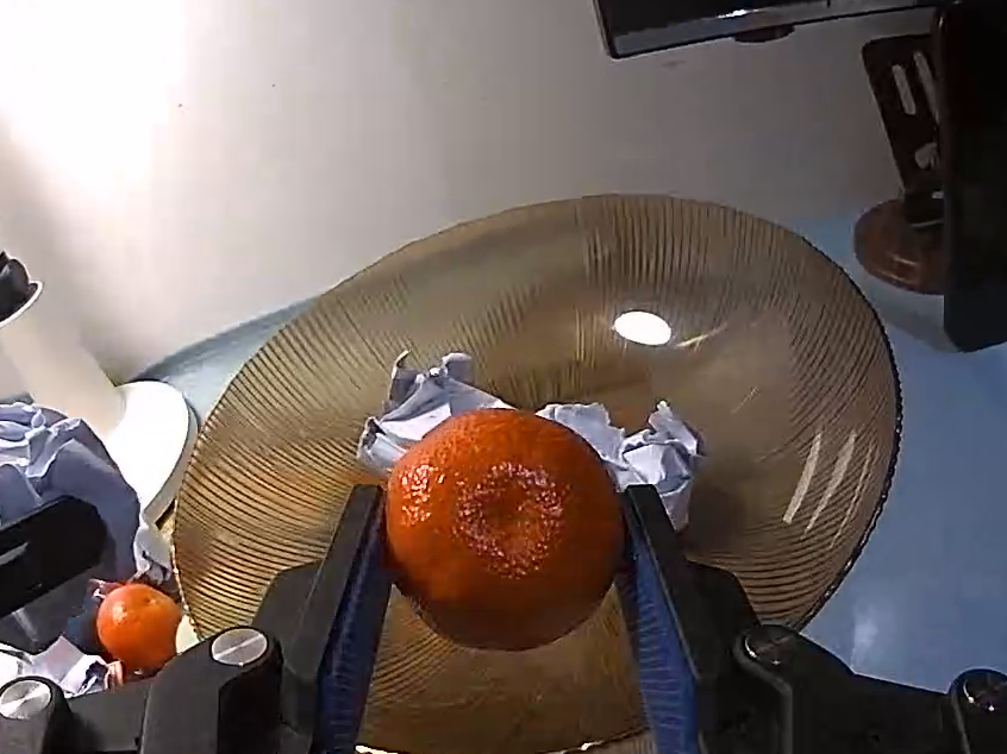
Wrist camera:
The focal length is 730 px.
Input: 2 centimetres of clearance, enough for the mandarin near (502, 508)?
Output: no
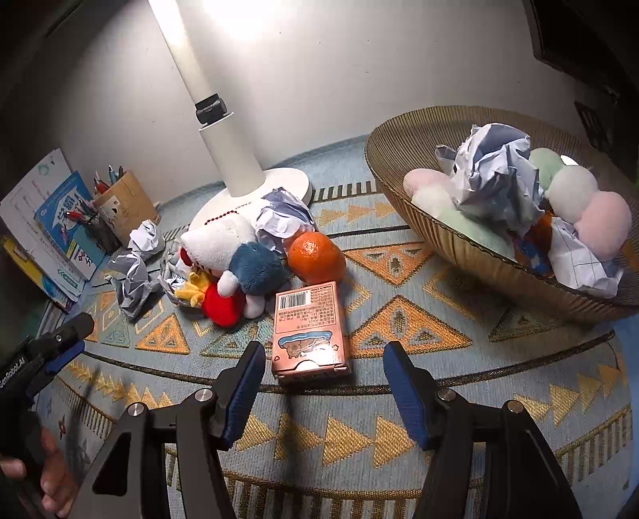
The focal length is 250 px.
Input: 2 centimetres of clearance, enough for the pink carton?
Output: no
